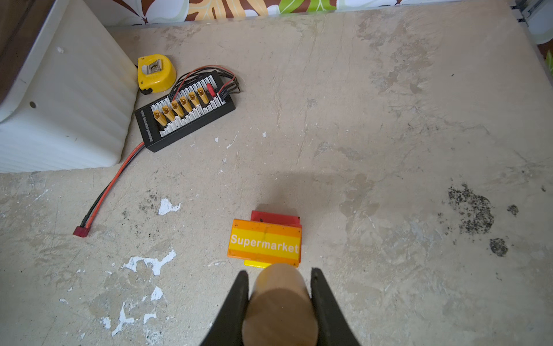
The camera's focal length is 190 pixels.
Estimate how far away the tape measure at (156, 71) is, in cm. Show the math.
Actual size ≈ 6.0 cm
Edges: (156, 54), (157, 92)
Apparent size = √((157 - 156)² + (92 - 54)²) = 38 px
Depth = focal length · actual size / apparent size = 190 · 6.0 / 38 = 30.0 cm
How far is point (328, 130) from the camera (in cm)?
28.2
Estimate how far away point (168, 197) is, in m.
0.270
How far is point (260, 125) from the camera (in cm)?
29.2
